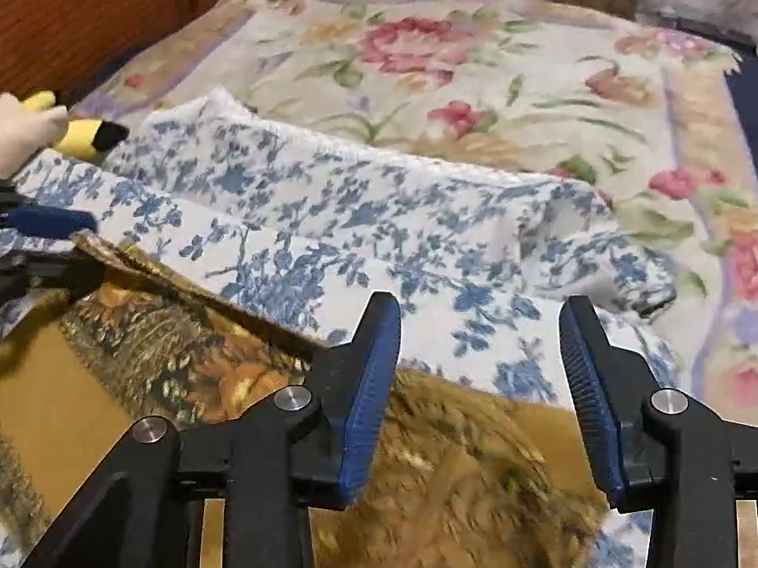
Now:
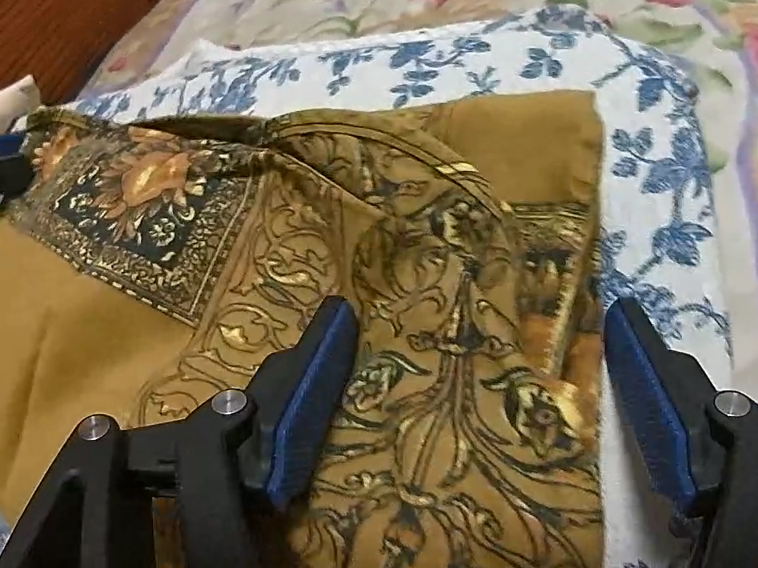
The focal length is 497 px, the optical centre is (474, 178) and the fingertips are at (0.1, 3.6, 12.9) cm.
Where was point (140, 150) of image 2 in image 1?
[231, 354]
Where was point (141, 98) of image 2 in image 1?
[195, 216]
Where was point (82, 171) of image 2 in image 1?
[171, 354]
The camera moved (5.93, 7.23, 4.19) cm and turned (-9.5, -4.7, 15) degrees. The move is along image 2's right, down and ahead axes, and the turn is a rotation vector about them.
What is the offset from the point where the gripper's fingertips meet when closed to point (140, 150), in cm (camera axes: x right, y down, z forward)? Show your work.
Same point in image 1: (231, 354)
Lens distortion: too large to triangulate
Depth by eye ≈ 15.0 cm
Right of the camera ≈ -12.1 cm
Down from the camera ≈ -1.0 cm
Offset = (right, down, depth) - fingertips = (-12.1, -1.0, 15.0) - (0.1, 3.6, 12.9) = (-12.2, -4.6, 2.1) cm
Between the fingers? no
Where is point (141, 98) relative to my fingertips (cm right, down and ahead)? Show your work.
Same point in image 1: (195, 216)
Lens distortion: too large to triangulate
Depth by eye ≈ 25.4 cm
Right of the camera ≈ -20.6 cm
Down from the camera ≈ -5.0 cm
Offset = (right, down, depth) - fingertips = (-20.6, -5.0, 25.4) - (0.1, 3.6, 12.9) = (-20.7, -8.6, 12.5) cm
Between the fingers? no
